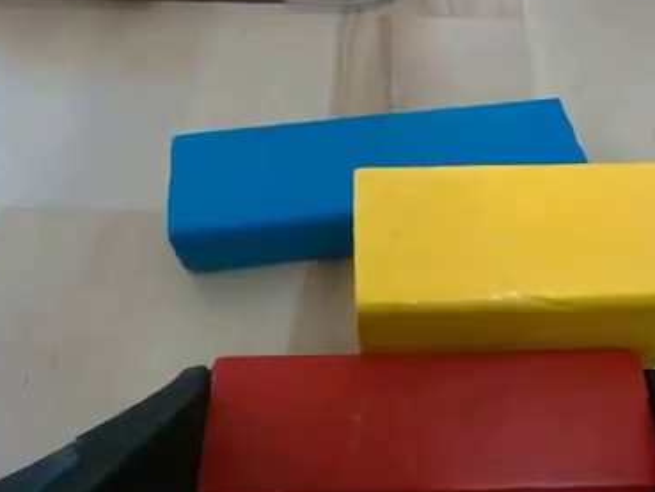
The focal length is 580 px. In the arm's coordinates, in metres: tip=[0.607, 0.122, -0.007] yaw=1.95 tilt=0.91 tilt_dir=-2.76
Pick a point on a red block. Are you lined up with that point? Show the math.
Red block: at (423, 430)
Going straight down, the gripper lands at: (432, 397)
Gap right in the picture: about -0.004 m
Gap up in the picture: about -0.012 m
Picture right, in the arm's axes = (cos(yaw), sin(yaw)) = (cos(1.95), sin(1.95)) = (-0.370, 0.929)
Picture up, in the arm's axes = (-sin(yaw), cos(yaw)) = (-0.929, -0.370)
Move = gap right * picture right + gap up * picture up = -0.004 * (-0.370, 0.929) + (-0.012) * (-0.929, -0.370) = (0.013, 0.001) m
Target = tip + move = (0.607, 0.122) + (0.013, 0.001) = (0.620, 0.123) m
Distance to move = sqrt(0.013^2 + 0.001^2) = 0.013 m
Lined up (within 0.02 m)? 0.013 < 0.02, so yes
